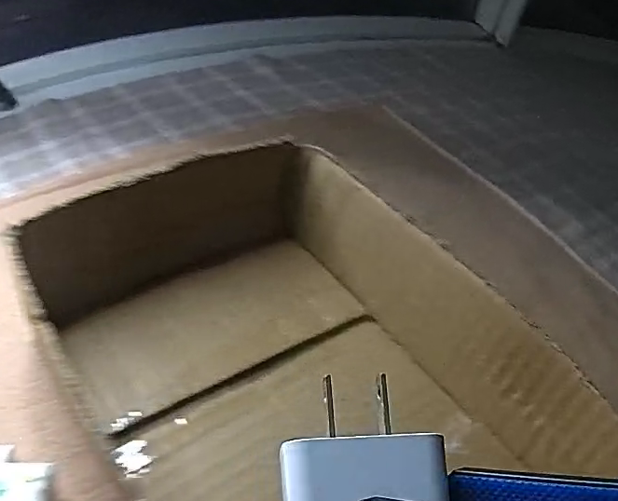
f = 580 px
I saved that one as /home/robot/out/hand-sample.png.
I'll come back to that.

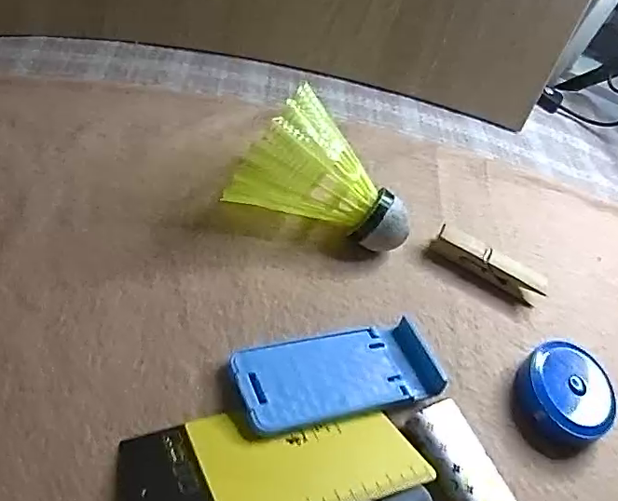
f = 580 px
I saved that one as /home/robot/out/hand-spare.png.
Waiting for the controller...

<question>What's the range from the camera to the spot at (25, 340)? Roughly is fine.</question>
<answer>20 centimetres.</answer>
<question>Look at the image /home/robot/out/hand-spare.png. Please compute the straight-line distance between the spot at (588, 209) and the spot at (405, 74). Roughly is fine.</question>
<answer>15 centimetres.</answer>
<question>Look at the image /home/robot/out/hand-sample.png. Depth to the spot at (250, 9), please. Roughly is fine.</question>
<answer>63 centimetres.</answer>
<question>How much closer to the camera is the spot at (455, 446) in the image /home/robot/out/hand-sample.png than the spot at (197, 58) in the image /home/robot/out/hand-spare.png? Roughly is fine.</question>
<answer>10 centimetres.</answer>
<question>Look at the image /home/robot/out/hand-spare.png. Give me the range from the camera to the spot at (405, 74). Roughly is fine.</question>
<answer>36 centimetres.</answer>
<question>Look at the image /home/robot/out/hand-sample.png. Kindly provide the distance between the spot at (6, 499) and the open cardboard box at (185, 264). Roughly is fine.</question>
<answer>16 centimetres.</answer>
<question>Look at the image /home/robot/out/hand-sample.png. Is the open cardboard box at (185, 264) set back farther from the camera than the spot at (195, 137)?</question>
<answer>Nope.</answer>
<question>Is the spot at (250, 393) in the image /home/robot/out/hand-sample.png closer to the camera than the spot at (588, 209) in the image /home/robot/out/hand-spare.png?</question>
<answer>Yep.</answer>
